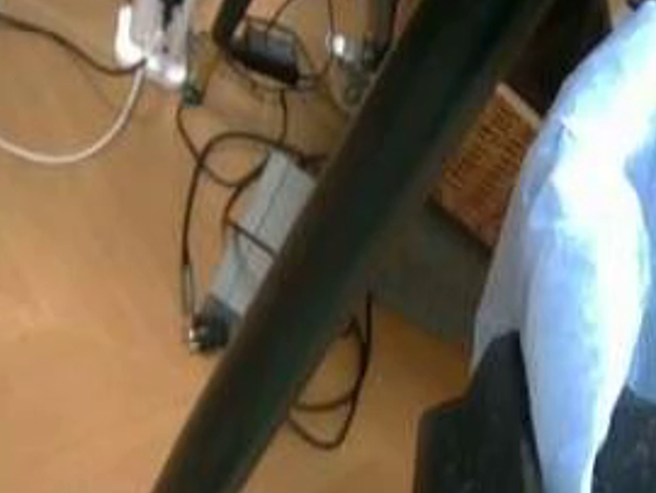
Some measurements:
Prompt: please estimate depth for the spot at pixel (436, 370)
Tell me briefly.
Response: Approximately 117.6 centimetres.

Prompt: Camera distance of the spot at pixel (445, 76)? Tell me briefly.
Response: About 34.6 centimetres.

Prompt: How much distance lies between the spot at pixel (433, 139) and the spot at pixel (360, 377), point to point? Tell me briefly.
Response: Best guess: 76.4 centimetres.

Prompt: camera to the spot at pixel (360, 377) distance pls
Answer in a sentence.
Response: The depth is 110.6 centimetres.

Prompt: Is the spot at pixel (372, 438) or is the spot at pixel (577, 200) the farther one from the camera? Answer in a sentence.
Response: The spot at pixel (372, 438) sits farther back.

